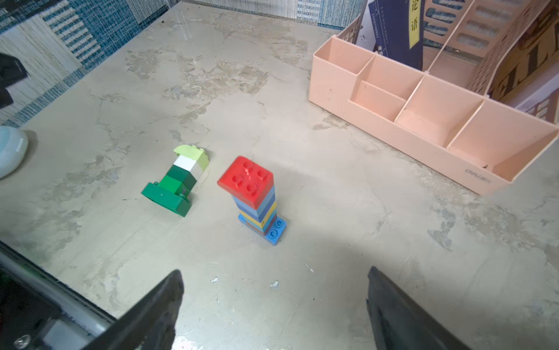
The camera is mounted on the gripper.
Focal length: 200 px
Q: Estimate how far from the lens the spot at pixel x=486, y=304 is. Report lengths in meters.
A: 0.240 m.
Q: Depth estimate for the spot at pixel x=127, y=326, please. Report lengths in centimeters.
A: 6.4 cm.
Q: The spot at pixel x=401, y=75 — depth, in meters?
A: 0.317 m.
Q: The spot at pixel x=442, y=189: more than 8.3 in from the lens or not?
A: Yes.
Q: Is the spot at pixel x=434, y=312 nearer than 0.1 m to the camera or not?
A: No.
